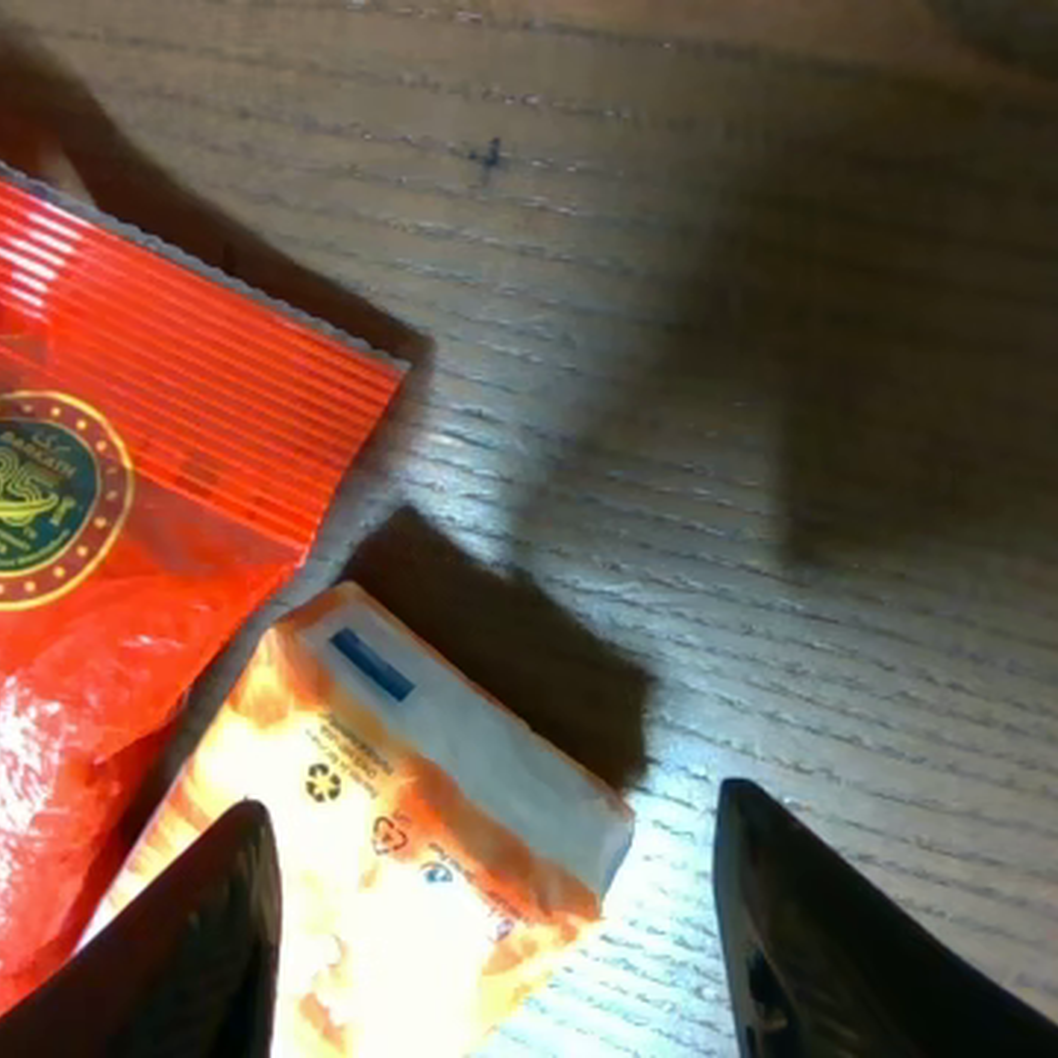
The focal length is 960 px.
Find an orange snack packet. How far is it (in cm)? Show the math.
Position in the image: (454, 836)
Opposite edges: (201, 744), (550, 972)
Size in the image = sqrt((550 - 201)**2 + (972 - 744)**2) = 417 px
Actual size ~ 5.0 cm
Depth = focal length * actual size / size in the image = 960 * 5.0 / 417 = 11.5 cm
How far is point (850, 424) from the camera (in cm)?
11.2
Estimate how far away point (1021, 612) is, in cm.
11.2
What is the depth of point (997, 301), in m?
0.104
